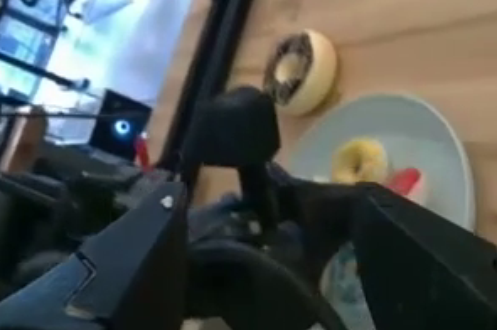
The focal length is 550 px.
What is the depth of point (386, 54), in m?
0.453
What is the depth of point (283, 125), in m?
0.533
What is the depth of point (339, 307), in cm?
37.4
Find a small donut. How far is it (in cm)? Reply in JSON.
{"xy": [359, 160], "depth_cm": 40.6}
